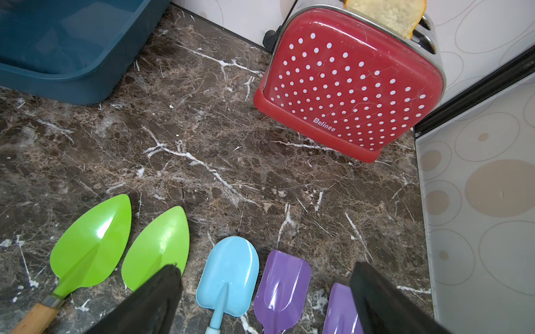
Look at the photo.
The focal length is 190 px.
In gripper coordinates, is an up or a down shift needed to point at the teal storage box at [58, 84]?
up

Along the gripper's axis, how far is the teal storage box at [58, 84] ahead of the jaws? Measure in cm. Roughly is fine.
19

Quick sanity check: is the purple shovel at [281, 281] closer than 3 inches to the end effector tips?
no

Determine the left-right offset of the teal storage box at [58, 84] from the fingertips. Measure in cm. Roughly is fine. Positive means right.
-27

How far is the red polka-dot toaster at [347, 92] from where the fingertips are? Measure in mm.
270

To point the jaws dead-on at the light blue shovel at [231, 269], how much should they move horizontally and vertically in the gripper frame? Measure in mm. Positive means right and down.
-50, 143

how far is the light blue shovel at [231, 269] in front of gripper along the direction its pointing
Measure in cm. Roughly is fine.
11

